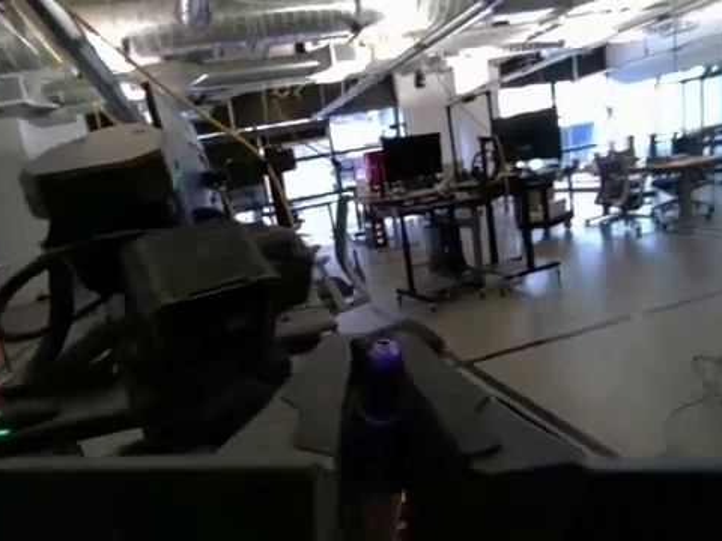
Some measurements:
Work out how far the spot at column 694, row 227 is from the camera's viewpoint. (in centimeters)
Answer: 551.0 cm, roughly.
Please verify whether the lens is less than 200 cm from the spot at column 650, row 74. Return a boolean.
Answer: False
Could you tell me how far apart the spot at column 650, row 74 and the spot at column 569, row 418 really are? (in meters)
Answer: It's about 4.872 m.
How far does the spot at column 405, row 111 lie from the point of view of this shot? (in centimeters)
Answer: 561.4 cm.
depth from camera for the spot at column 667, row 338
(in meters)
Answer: 3.102 m from the camera.
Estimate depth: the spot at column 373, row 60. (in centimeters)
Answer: 539.5 cm or so.
